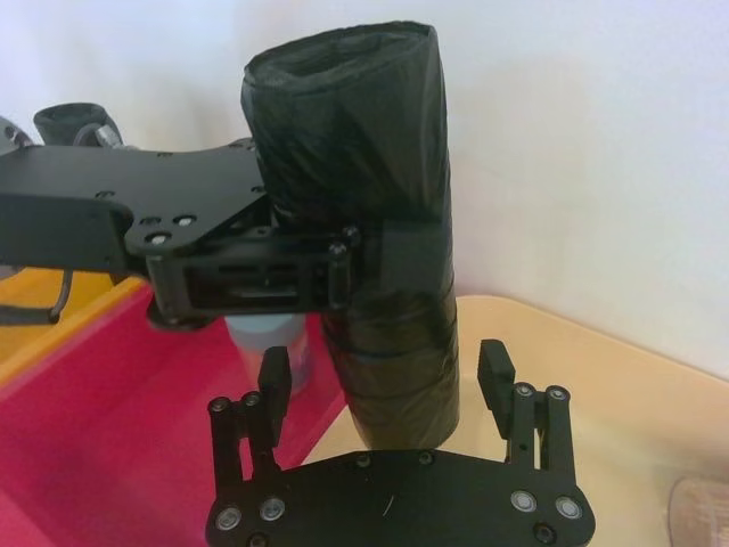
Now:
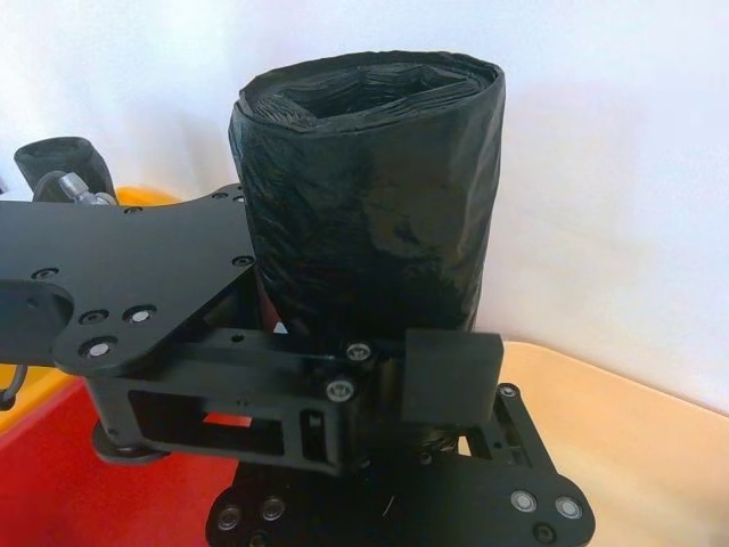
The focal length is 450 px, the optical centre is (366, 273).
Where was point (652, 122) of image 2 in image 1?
[600, 93]
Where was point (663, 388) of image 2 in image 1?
[616, 337]
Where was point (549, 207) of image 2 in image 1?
[517, 171]
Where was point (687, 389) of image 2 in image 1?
[636, 337]
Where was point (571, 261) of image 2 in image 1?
[536, 221]
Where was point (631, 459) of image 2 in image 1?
[588, 402]
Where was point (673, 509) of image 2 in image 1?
[622, 445]
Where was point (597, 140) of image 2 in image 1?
[556, 109]
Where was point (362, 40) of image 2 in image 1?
[353, 16]
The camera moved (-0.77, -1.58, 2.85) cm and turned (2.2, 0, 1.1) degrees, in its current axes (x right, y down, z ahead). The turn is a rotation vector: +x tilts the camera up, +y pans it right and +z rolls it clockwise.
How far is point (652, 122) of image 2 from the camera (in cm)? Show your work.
Match in image 1: (600, 93)
Lens distortion: small
With the camera's turn undone = (600, 93) rotated by (-2.2, 0, -1.1) degrees = (593, 108)
Shift in x = 593 - 652 = -59 px
Pixels from centre = 593 - 366 = 227 px
Depth = (focal length · move right - pixels from centre · move ahead) / shift = (450 · (-0.77) - 227 · 2.85) / (-59) = (-346.5 - 646.95) / (-59) = -993.45 / (-59) = 16.8 cm
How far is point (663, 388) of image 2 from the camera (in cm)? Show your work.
Match in image 1: (616, 337)
Lens distortion: small
With the camera's turn undone = (616, 337) rotated by (-2.2, 0, -1.1) degrees = (619, 350)
Shift in x = 619 - 663 = -44 px
Pixels from centre = 619 - 366 = 253 px
Depth = (focal length · move right - pixels from centre · move ahead) / shift = (450 · (-0.77) - 253 · 2.85) / (-44) = (-346.5 - 721.05) / (-44) = -1067.55 / (-44) = 24.3 cm
